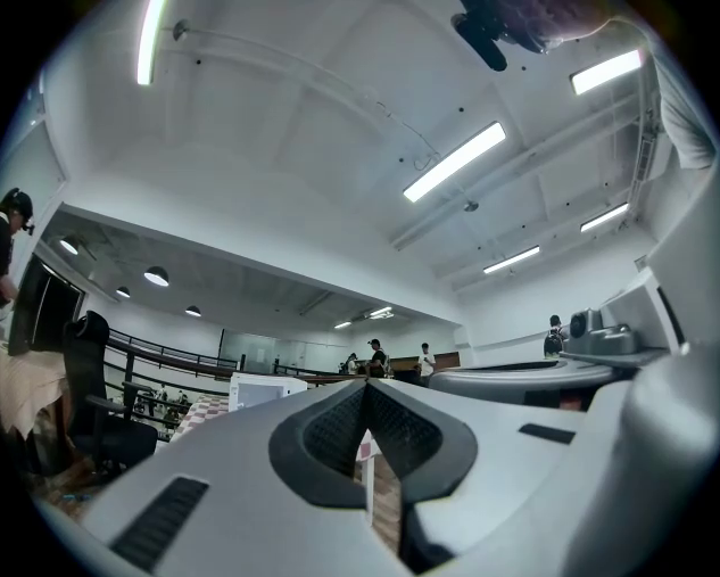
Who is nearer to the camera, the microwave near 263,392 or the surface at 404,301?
microwave near 263,392
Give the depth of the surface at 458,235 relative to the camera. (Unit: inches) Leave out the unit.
125.3
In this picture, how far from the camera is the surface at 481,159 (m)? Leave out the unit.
1.795
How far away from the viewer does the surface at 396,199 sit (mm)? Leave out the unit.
2728
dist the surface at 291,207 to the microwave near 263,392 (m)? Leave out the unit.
2.331
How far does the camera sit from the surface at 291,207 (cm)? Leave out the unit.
230.1
